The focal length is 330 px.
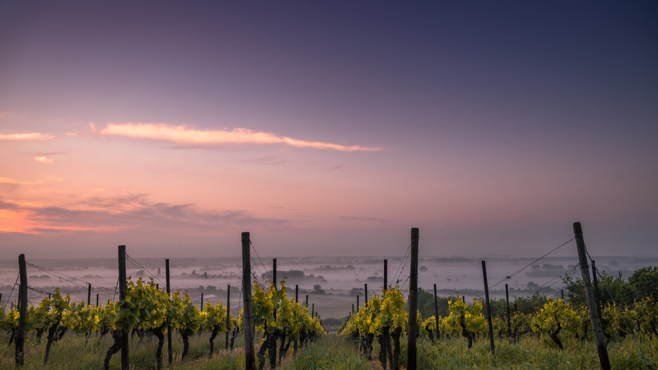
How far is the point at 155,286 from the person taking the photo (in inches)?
555

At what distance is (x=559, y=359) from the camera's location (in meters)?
12.5

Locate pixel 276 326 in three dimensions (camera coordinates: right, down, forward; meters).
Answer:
(-1.95, 5.28, 12.21)

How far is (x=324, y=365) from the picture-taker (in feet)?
35.5

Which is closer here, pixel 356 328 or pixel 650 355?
pixel 650 355

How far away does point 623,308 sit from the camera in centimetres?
2175

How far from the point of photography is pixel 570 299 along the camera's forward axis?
32.8 metres

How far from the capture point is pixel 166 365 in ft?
50.1

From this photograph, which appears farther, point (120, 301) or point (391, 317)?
point (391, 317)

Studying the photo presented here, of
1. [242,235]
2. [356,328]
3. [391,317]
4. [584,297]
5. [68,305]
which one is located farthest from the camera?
[584,297]

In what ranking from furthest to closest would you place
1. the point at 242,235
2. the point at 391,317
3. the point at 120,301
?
the point at 391,317
the point at 120,301
the point at 242,235

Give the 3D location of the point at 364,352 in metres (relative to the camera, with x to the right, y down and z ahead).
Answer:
(2.01, 9.54, 18.56)

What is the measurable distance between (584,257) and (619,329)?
16049mm

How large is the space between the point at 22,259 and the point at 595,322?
22.2 meters

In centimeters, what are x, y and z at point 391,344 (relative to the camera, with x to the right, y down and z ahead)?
(388, 987, 2019)

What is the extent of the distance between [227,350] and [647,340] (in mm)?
21332

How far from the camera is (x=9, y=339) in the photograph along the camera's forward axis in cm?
2075

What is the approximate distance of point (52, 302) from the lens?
1727 cm

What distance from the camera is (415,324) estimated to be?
10344 mm

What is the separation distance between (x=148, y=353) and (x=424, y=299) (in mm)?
53465

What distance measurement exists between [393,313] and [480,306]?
23.5 ft

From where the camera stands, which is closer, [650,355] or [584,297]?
[650,355]

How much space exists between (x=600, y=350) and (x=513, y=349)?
662 cm
